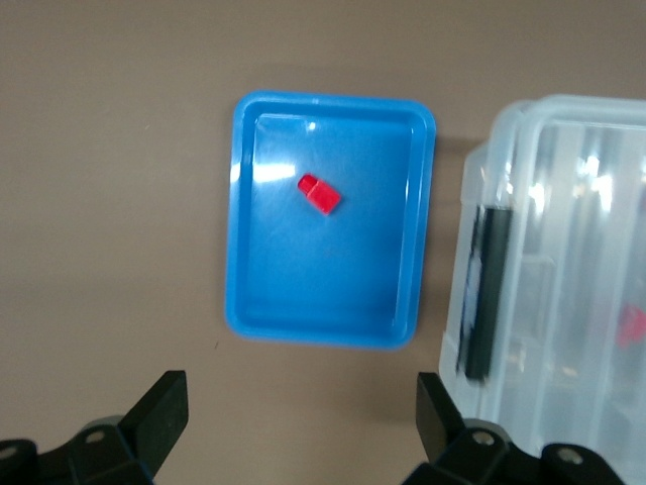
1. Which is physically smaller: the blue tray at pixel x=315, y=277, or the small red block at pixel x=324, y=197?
the small red block
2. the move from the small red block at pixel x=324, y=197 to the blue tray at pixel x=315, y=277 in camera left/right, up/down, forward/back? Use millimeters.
left 13mm; down 109mm; forward 39mm
